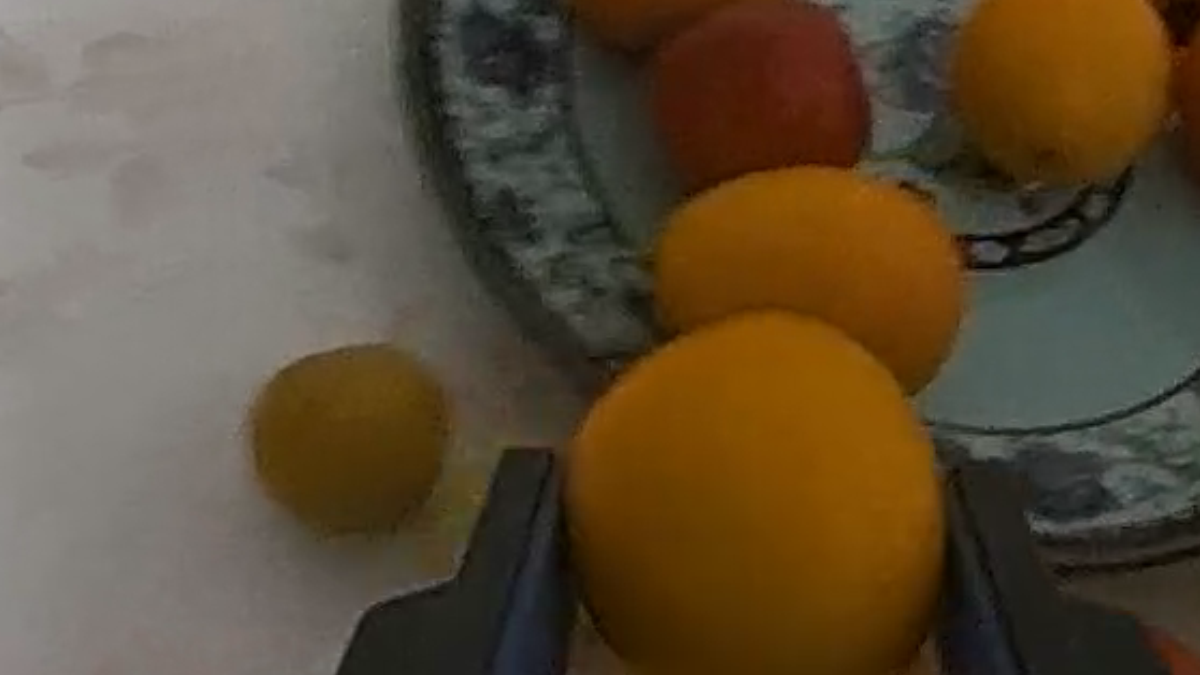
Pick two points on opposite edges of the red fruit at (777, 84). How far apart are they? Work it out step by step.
Real span: about 2.9 cm
Edge pixels: (650, 105), (860, 72)
Apparent span = sqrt((860 - 650)^2 + (105 - 72)^2) = 213 px
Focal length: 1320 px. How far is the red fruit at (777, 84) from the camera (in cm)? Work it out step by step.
Distance from the camera = focal length * real span / apparent span = 1320 * 2.9 / 213 = 18.0 cm
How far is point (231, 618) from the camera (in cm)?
14.7
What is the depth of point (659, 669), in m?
0.10
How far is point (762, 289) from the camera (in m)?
0.15
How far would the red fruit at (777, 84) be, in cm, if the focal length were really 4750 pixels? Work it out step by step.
Distance from the camera = focal length * real span / apparent span = 4750 * 2.9 / 213 = 64.7 cm
